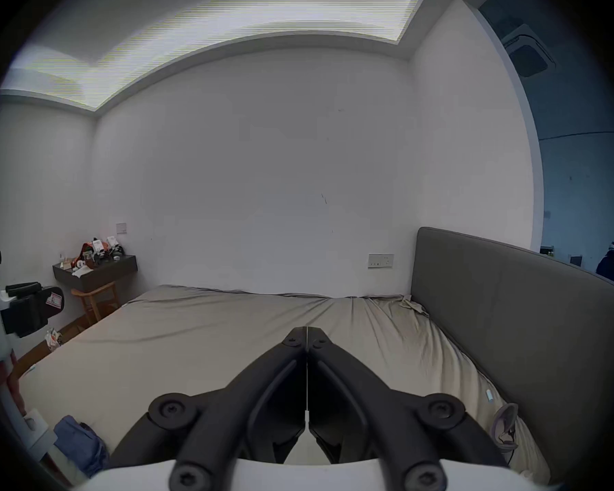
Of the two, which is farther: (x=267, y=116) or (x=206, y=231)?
(x=206, y=231)

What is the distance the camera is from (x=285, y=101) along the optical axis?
3.492ft

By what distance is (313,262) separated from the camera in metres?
1.262

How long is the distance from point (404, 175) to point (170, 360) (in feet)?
5.333

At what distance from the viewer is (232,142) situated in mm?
1122

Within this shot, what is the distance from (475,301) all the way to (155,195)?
207.6cm

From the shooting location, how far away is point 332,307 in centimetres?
114.0

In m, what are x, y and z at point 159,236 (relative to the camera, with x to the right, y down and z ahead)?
(-1.156, -0.073, 1.253)

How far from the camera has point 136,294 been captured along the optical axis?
4.416 feet

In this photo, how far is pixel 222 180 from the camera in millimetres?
1173

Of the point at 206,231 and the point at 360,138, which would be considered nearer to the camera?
the point at 360,138

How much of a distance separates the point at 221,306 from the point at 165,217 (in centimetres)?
81.1

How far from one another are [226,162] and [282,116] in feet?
1.574

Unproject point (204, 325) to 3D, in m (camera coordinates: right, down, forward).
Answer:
(-0.532, 0.411, 0.871)

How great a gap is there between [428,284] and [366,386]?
1201 mm

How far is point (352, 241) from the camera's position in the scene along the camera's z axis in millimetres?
1230

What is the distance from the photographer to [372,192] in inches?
46.02

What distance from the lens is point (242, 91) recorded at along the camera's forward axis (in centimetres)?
104.5

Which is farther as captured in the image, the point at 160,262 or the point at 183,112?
the point at 160,262

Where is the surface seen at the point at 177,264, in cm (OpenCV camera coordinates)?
(-99.7, 14.1, 129.0)

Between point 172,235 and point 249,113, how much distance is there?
1039 millimetres
